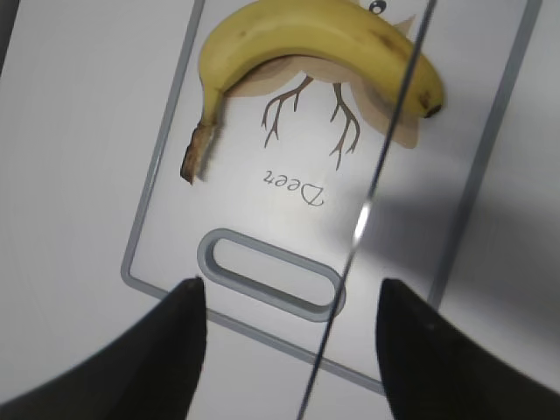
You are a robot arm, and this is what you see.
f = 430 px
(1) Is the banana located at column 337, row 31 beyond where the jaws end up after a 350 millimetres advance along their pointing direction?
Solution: No.
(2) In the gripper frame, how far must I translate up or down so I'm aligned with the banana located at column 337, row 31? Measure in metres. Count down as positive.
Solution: -0.075
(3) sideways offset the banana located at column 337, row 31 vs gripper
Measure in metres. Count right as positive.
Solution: 0.030
